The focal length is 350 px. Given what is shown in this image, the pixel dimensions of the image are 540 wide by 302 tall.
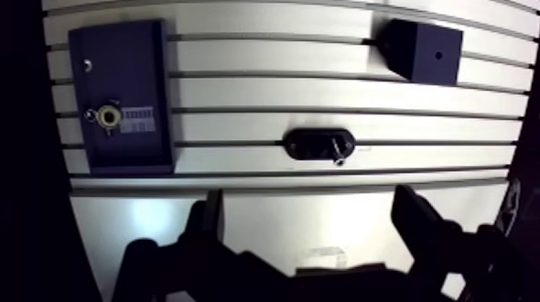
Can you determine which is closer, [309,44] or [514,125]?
[309,44]

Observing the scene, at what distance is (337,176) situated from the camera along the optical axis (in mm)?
540

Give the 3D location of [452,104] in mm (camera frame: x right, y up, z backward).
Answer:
(295, 75, -509)

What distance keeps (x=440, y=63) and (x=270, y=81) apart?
22.8cm

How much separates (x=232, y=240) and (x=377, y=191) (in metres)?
0.248

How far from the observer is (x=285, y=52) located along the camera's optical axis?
448mm

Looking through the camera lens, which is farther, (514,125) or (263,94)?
(514,125)

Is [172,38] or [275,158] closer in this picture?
[172,38]

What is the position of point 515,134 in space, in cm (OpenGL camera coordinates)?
(46.9, 3.3, -54.9)

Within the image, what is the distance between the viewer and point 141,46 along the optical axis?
0.417 metres

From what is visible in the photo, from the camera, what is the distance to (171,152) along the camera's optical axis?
45.5 centimetres

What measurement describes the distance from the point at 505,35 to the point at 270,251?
1.794 ft

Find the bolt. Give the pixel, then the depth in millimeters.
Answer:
[338,150], 484 millimeters

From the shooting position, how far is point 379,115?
50.2 centimetres

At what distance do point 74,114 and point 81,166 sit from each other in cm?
8.0

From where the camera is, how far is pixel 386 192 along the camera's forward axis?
0.553 meters

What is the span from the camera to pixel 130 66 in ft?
1.395

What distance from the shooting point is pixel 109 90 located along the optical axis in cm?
43.3
